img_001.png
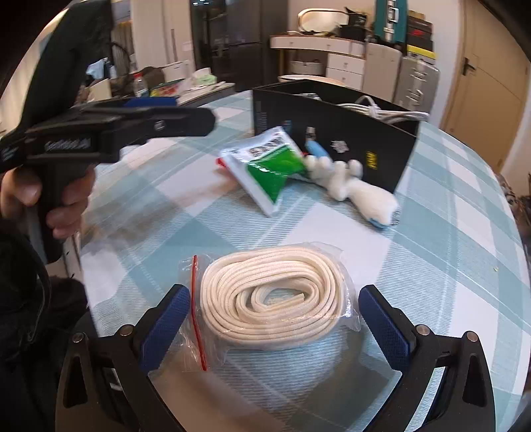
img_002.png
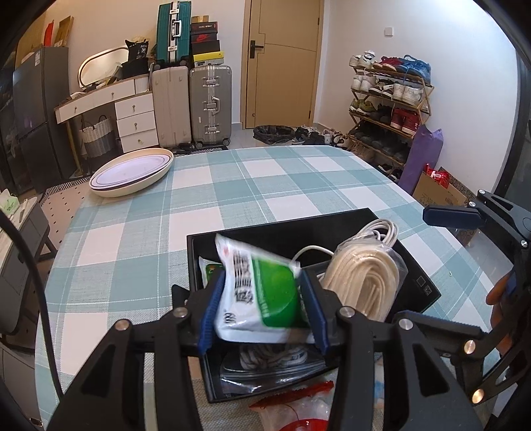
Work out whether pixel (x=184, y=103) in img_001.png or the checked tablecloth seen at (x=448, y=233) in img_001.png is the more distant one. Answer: Of the two, pixel (x=184, y=103) in img_001.png and the checked tablecloth seen at (x=448, y=233) in img_001.png, the farther is pixel (x=184, y=103) in img_001.png.
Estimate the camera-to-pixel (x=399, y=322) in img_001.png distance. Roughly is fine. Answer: Pixel (x=399, y=322) in img_001.png appears at a camera distance of 7 cm.
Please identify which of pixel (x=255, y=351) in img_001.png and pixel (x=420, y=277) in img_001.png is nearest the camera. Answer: Weighing pixel (x=255, y=351) in img_001.png against pixel (x=420, y=277) in img_001.png for camera distance, the nearer is pixel (x=255, y=351) in img_001.png.
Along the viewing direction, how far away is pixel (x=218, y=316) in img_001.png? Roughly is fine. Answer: Relative to the camera, pixel (x=218, y=316) in img_001.png sits at a depth of 10 cm.
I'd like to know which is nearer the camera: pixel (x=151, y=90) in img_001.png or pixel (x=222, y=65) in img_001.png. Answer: For pixel (x=151, y=90) in img_001.png versus pixel (x=222, y=65) in img_001.png, closer to the camera is pixel (x=151, y=90) in img_001.png.
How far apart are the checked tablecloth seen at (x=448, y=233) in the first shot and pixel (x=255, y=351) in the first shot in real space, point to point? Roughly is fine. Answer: The distance of the checked tablecloth seen at (x=448, y=233) in the first shot from pixel (x=255, y=351) in the first shot is about 21 cm.
